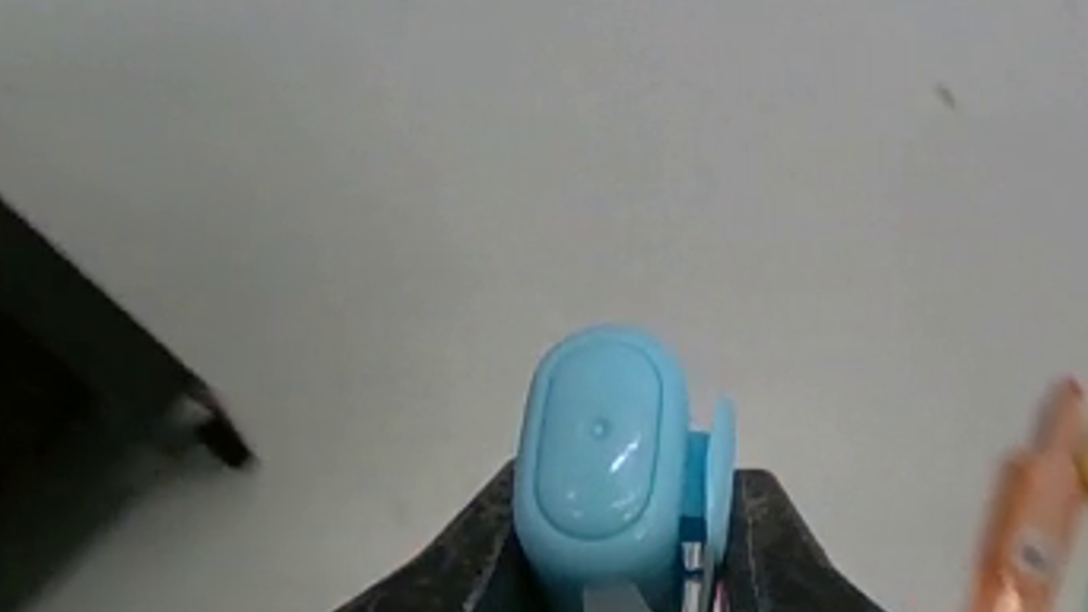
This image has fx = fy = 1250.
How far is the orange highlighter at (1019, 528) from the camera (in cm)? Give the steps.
True span: about 3.1 cm
Opposite edges: (991, 521), (1071, 542)
Apparent span = sqrt((1071 - 991)^2 + (542 - 521)^2) = 83 px
Depth = focal length * true span / apparent span = 1250 * 3.1 / 83 = 46.7 cm
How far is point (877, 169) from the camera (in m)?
0.468
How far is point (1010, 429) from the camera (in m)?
0.457
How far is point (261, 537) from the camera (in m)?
0.386
